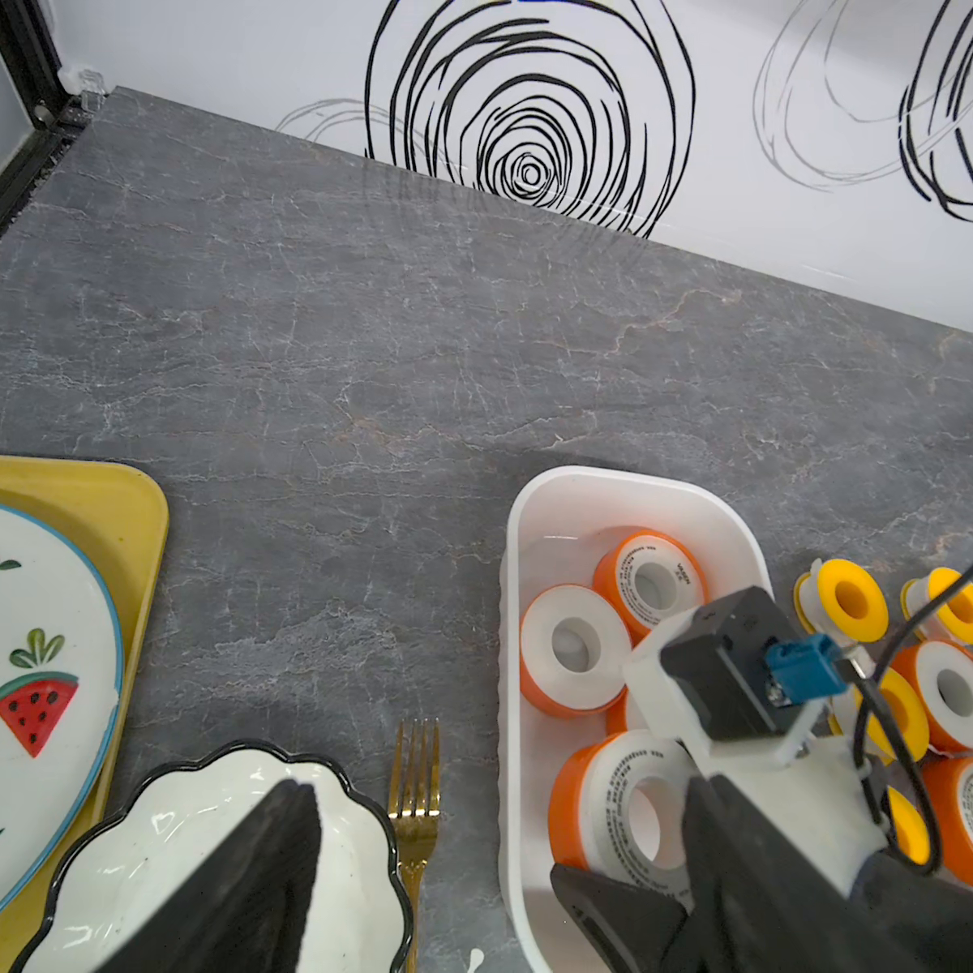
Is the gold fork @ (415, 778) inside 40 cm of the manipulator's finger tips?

yes

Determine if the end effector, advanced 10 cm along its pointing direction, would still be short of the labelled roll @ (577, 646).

yes

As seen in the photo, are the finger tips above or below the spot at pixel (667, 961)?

In the photo, the finger tips are above the spot at pixel (667, 961).

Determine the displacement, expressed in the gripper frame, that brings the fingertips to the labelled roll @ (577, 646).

Move 4.8 cm right, 14.1 cm down and 19.4 cm forward.

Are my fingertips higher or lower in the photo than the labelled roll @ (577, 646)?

The fingertips are lower in the photo.

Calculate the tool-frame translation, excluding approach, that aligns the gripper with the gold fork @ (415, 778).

In gripper coordinates, pointing the fingers straight at the gold fork @ (415, 778) calls for a shift of 4.4 cm left and 17.0 cm down.

